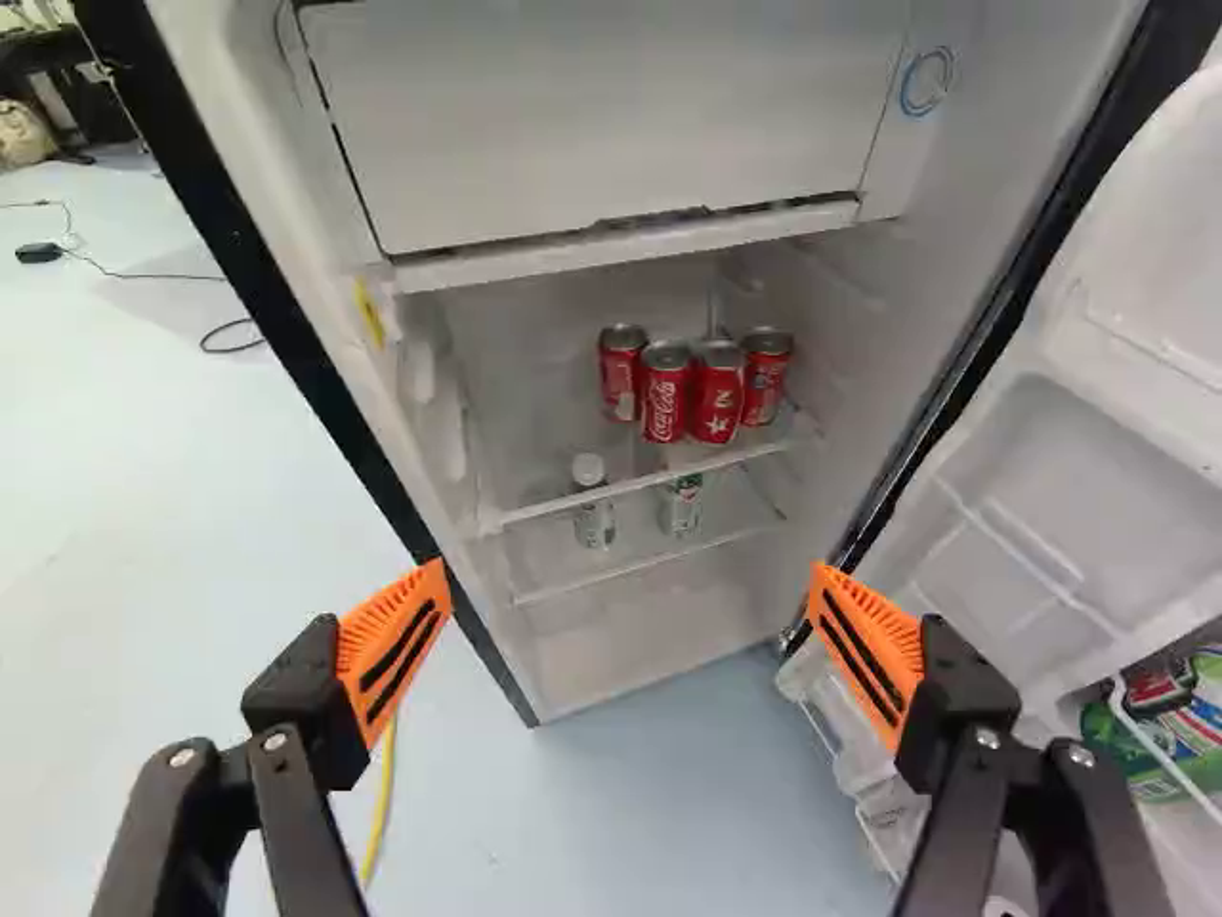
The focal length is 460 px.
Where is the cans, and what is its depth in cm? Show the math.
Pixel: (715, 392)
Edges: (713, 444), (722, 343)
Size in the image = √((722 − 713)² + (444 − 343)²) = 101 px
Real size ≈ 10.8 cm
Depth = focal length × real size / size in the image = 460 × 10.8 / 101 = 49.2 cm
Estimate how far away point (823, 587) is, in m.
0.17
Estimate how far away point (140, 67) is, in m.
0.13
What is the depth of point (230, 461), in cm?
104.1
